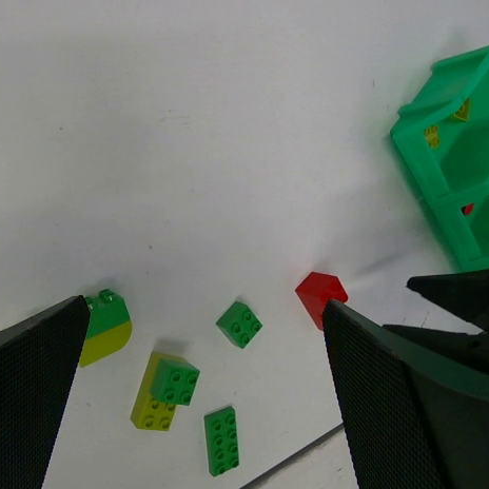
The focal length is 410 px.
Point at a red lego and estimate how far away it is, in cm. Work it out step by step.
Position in the image: (318, 289)
Edges: (306, 307), (342, 285)
Apparent size = √((342 - 306)² + (307 - 285)²) = 42 px
Actual size ≈ 4.5 cm
Distance from the camera = focal length · actual size / apparent size = 410 · 4.5 / 42 = 43.9 cm
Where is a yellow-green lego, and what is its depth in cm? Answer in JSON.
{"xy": [152, 415], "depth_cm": 35.6}
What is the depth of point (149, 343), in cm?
36.8
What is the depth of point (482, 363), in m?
0.281
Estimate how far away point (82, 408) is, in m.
0.343
